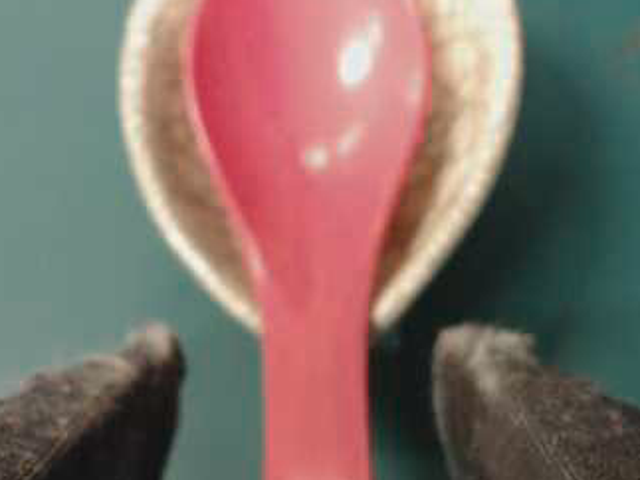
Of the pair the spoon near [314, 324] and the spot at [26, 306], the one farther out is the spot at [26, 306].
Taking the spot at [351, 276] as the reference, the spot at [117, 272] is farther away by 0.034 m.
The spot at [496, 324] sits 0.199 m from the camera.
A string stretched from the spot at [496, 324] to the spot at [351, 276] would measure 0.032 m.
